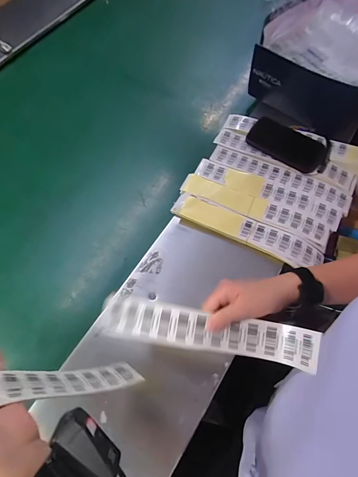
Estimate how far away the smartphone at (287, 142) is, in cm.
67.9
